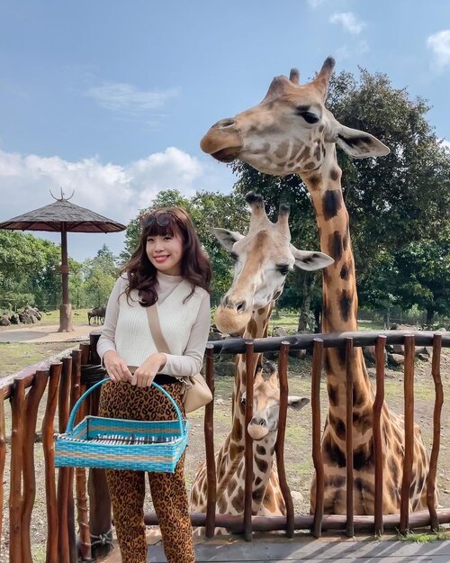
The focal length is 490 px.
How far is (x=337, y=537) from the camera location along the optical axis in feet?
8.91

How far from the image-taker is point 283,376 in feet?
8.57

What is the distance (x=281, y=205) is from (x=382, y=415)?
4.71ft

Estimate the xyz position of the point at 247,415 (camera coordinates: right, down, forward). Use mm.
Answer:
(122, 714, 2633)

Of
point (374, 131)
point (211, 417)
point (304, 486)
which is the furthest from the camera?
point (374, 131)

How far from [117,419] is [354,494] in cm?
170

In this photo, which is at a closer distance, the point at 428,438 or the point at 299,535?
the point at 299,535

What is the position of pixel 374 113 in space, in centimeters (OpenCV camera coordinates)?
(333, -372, 1098)

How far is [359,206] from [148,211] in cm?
1003

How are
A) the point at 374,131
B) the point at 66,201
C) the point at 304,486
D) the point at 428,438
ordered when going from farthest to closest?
the point at 66,201
the point at 374,131
the point at 428,438
the point at 304,486

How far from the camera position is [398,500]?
2965 mm

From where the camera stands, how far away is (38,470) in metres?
5.38

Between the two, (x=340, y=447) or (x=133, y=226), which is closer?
(x=340, y=447)

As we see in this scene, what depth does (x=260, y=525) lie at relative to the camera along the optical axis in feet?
8.91

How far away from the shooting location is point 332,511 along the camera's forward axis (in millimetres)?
2910

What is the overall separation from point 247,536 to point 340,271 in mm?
1552

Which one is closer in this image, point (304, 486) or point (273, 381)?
point (273, 381)

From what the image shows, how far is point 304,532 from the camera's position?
2.77 meters

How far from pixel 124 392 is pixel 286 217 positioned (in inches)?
58.4

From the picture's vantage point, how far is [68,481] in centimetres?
228

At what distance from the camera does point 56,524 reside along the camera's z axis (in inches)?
86.9

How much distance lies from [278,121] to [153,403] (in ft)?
4.98

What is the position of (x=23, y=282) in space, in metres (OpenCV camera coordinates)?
(-10.74, 0.05, 26.41)
